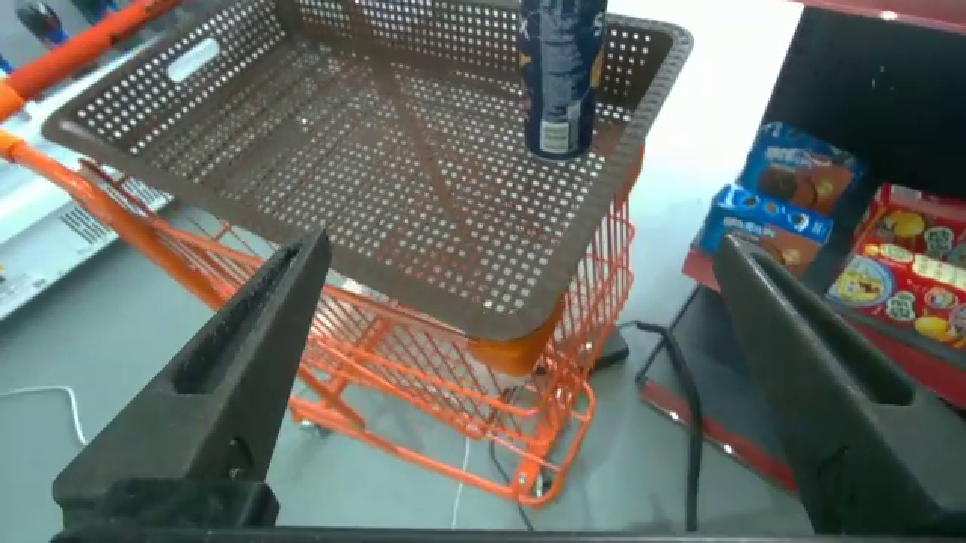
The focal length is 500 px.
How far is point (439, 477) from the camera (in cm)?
106.5
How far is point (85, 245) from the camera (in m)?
1.51
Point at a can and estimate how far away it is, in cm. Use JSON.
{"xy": [562, 32], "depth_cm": 36.5}
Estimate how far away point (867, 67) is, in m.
0.61
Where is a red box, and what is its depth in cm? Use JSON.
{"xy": [897, 285], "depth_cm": 57.7}
